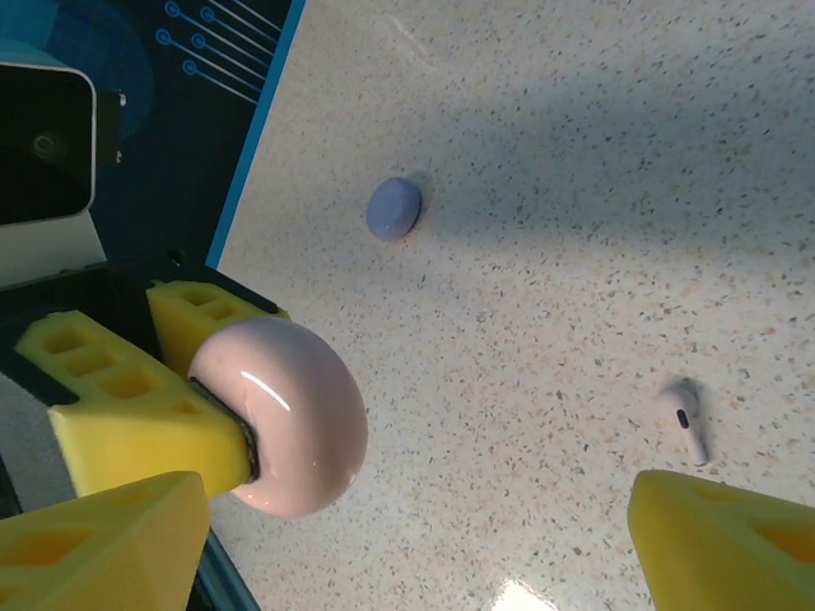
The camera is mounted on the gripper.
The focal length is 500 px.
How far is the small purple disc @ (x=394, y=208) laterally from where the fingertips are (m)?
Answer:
left 0.014 meters
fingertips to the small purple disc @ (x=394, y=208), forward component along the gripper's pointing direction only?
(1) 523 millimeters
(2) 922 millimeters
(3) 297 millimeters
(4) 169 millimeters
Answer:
3
